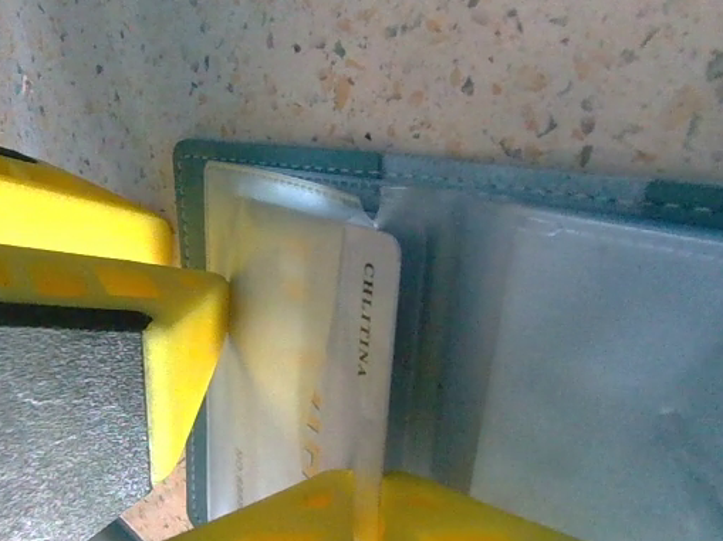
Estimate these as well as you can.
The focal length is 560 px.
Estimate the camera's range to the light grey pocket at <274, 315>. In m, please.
I'd say 0.113 metres.
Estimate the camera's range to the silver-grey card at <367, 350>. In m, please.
I'd say 0.094 metres.
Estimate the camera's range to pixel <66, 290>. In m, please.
I'd say 0.083 metres.
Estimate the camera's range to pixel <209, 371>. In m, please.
I'd say 0.112 metres.
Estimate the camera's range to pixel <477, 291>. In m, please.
I'd say 0.092 metres.
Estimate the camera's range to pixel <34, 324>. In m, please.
I'd say 0.072 metres.
